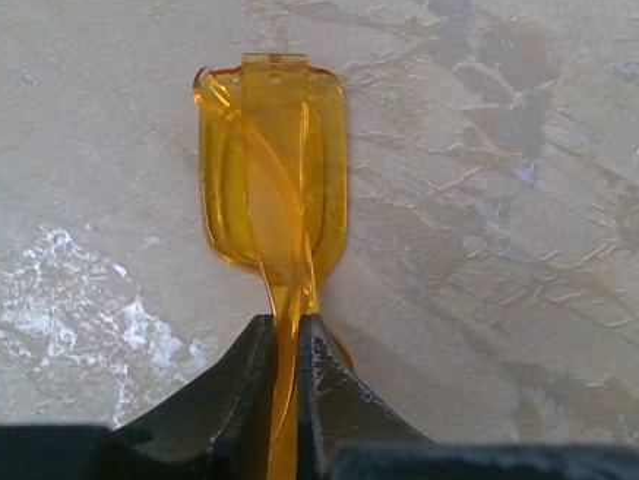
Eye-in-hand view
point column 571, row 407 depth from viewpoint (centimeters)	17.8
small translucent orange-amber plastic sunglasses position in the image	column 271, row 169
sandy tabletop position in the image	column 575, row 95
